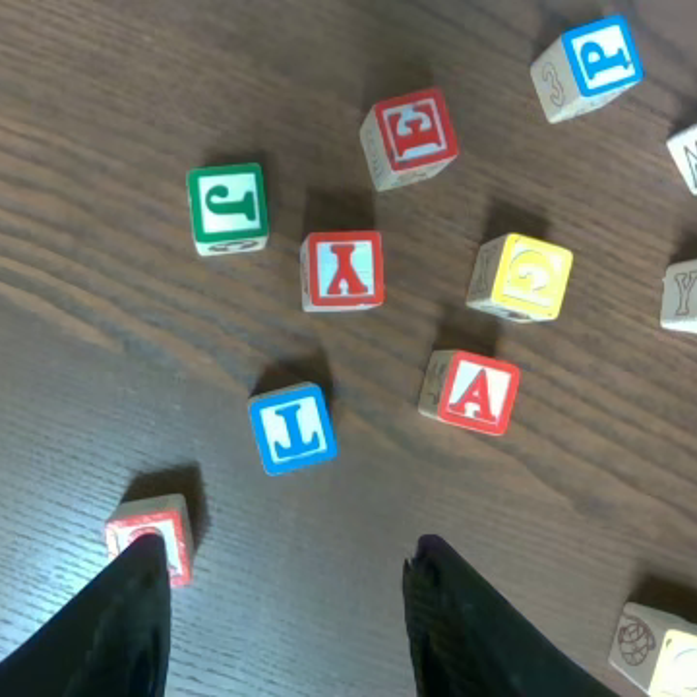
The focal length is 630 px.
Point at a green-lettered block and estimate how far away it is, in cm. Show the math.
Location: (225, 186)
Endpoints: (224, 167), (232, 252)
Apparent size = √((232 - 224)² + (252 - 167)²) = 85 px
True size ≈ 3.4 cm
Depth = focal length · true size / apparent size = 630 · 3.4 / 85 = 25.2 cm
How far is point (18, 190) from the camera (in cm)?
27.5
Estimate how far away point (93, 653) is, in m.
0.07
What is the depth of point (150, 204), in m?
0.28
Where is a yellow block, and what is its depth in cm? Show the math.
Location: (535, 264)
Endpoints: (522, 313), (542, 242)
Apparent size = √((542 - 522)² + (313 - 242)²) = 74 px
True size ≈ 3.1 cm
Depth = focal length · true size / apparent size = 630 · 3.1 / 74 = 26.4 cm
